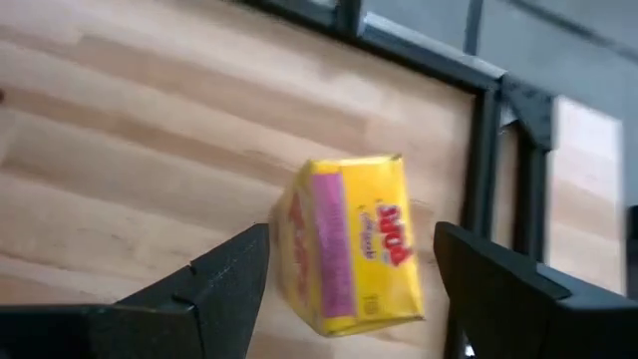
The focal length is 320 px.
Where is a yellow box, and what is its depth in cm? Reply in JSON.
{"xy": [340, 220], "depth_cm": 13.0}
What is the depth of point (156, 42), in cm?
25.0
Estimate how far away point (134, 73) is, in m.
0.240
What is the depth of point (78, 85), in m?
0.228
